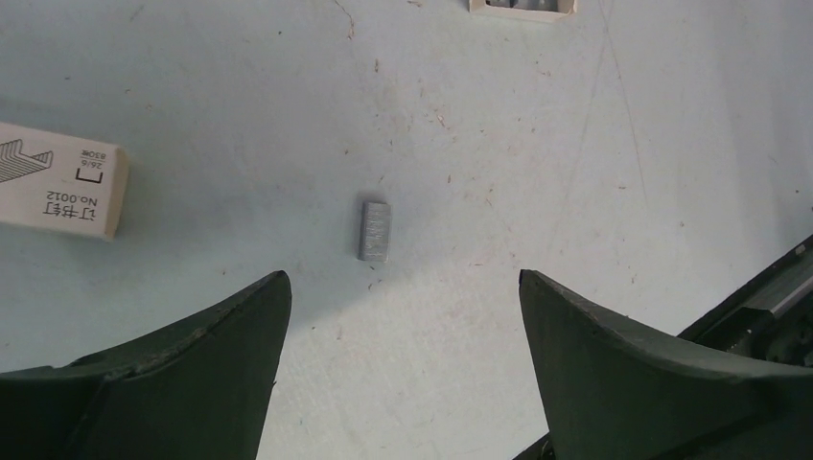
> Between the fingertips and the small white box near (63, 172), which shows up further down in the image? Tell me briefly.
The fingertips are further down in the image.
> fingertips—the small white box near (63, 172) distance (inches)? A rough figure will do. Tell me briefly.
Around 5 in to the small white box near (63, 172).
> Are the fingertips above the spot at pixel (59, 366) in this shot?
Yes.
